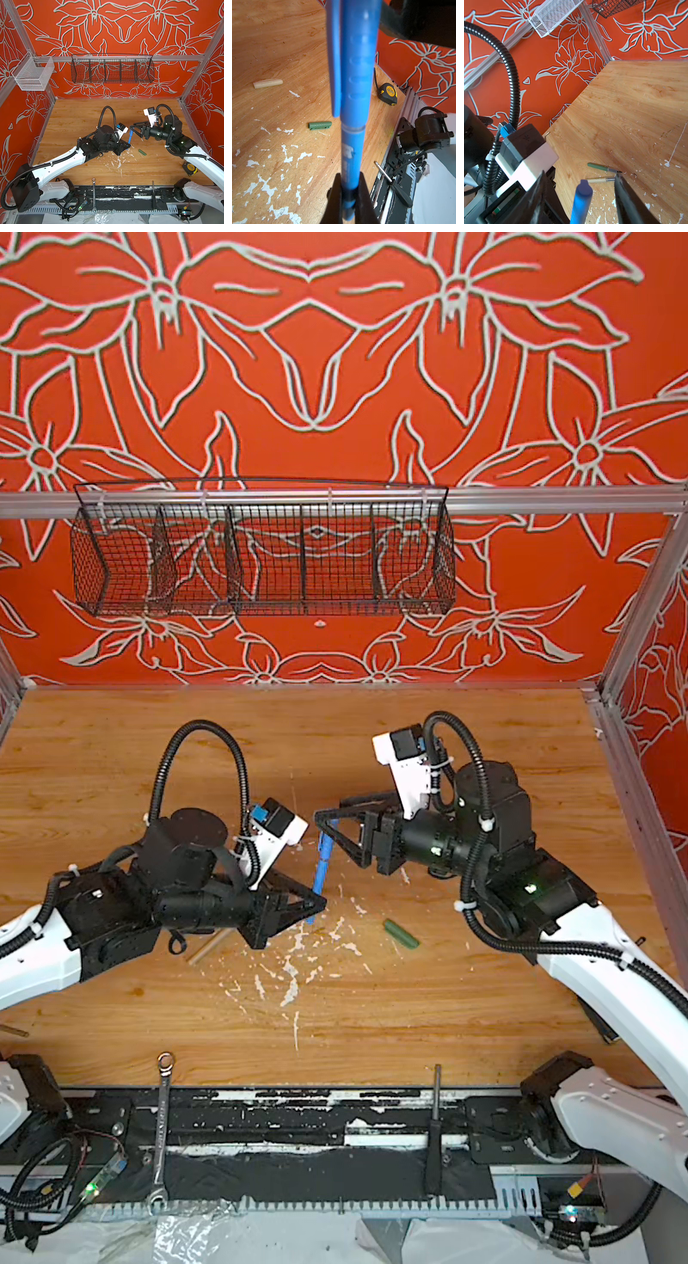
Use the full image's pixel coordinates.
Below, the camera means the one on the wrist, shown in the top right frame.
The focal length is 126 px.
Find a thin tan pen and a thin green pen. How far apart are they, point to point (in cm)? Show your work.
Thin tan pen: at (599, 180), depth ≈ 37.7 cm
Thin green pen: at (597, 166), depth ≈ 40.7 cm
Gap in the image plane ≈ 2.7 cm
Depth gap = 40.7 - 37.7 = 3.0 cm
Total distance = √(gap in the image plane² + depth gap²) = √(2.7² + 3.0²) = 4.0 cm
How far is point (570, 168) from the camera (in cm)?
47.7
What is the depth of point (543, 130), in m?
0.788
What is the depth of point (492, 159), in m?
0.132
